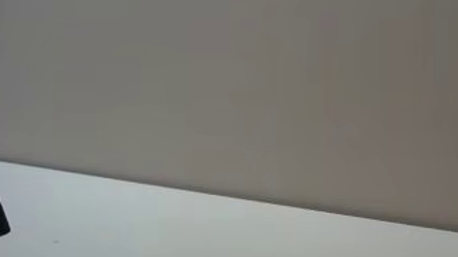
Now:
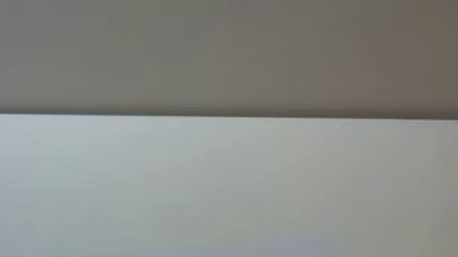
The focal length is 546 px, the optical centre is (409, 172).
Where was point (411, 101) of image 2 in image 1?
out of view
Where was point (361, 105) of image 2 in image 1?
[450, 217]
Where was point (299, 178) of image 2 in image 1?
out of view
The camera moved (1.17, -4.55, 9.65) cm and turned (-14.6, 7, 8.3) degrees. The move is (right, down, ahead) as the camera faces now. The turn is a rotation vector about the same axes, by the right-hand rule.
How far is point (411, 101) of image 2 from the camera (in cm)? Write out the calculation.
Match in image 1: out of view, so can't triangulate
Depth ≈ 50.9 cm
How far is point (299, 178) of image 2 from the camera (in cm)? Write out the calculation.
Match in image 1: out of view, so can't triangulate
Depth ≈ 45.7 cm
